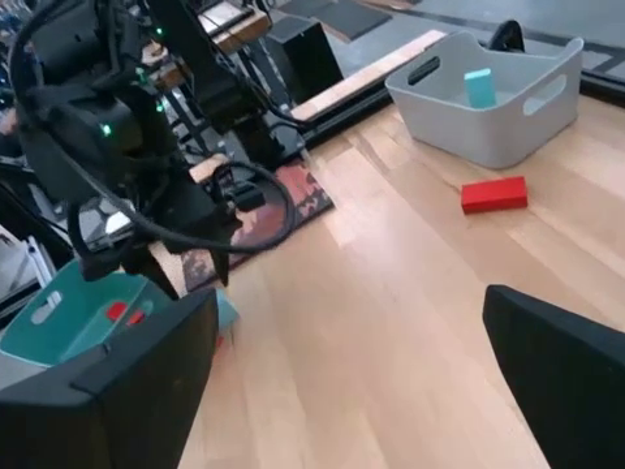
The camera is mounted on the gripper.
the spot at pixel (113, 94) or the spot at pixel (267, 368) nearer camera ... The spot at pixel (113, 94)
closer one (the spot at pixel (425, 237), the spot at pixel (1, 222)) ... The spot at pixel (425, 237)
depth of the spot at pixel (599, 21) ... 217 cm
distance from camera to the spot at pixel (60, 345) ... 52 cm
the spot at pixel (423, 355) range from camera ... 34 cm
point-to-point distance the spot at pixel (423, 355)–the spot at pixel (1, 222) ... 61 cm
